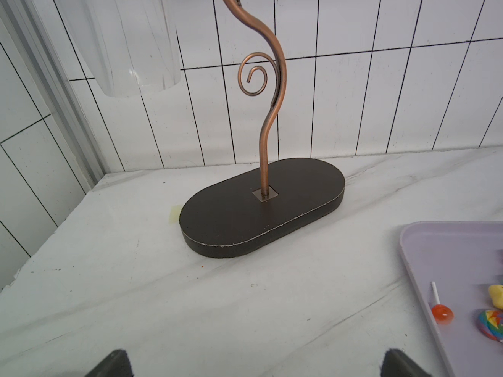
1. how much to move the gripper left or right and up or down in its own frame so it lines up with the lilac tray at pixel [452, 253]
185 millimetres right, 48 millimetres down
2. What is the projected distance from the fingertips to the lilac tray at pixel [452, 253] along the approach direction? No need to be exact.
134 millimetres
